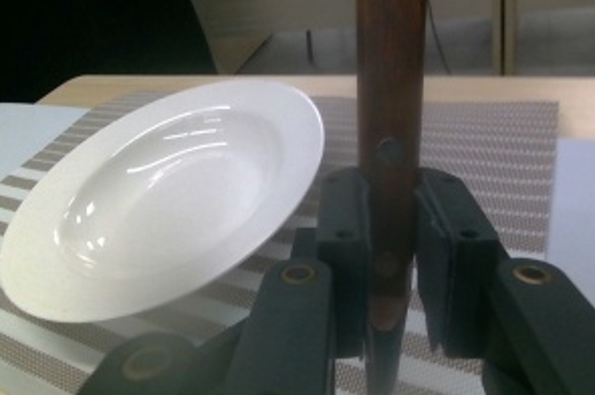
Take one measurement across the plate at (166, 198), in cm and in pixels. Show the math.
True size ≈ 20.0 cm
Opposite edges: (5, 288), (317, 115)
Size in the image = sqrt((317 - 5)^2 + (288 - 115)^2) = 357 px
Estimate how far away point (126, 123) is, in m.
0.35
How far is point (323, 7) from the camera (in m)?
1.46
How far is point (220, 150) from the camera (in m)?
0.33
